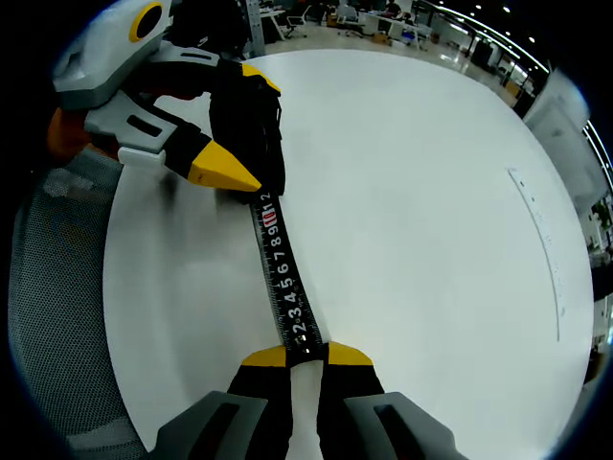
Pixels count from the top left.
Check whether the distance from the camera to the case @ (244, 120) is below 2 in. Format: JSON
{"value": false}
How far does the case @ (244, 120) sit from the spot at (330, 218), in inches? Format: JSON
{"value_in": 3.8}
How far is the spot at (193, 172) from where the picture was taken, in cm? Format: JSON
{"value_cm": 9.7}
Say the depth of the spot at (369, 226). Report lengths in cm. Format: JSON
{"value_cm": 15.0}
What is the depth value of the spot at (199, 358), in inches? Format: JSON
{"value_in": 4.5}
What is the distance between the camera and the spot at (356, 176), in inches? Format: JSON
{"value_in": 6.5}
